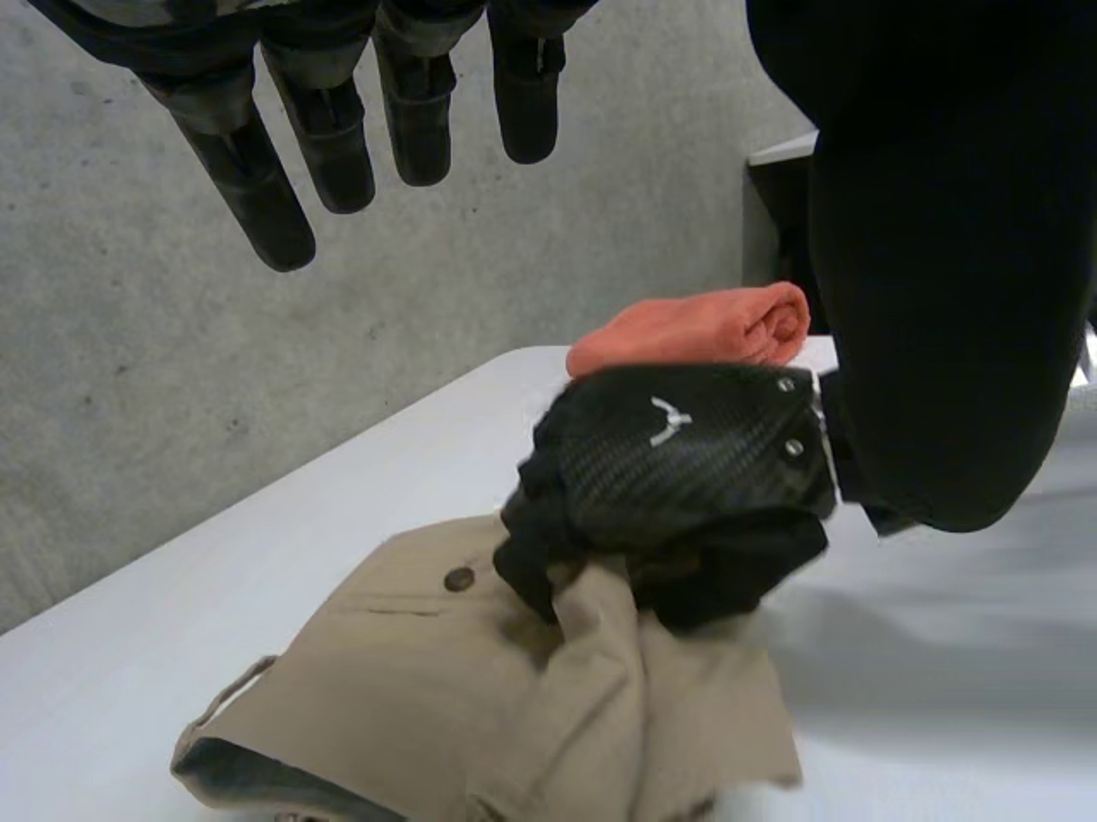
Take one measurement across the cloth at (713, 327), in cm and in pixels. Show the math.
True size ≈ 23.3 cm
Edges: (588, 335), (810, 321)
Size in pixels = √((810 - 588)² + (335 - 321)²) = 222 px
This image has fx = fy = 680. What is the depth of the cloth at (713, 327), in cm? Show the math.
Depth = focal length × true size / size in pixels = 680 × 23.3 / 222 = 71.4 cm
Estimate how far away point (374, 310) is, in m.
0.830
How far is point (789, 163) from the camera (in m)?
1.911
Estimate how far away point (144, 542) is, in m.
0.635
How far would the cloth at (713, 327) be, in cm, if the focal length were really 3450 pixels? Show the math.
Depth = focal length × true size / size in pixels = 3450 × 23.3 / 222 = 362.1 cm
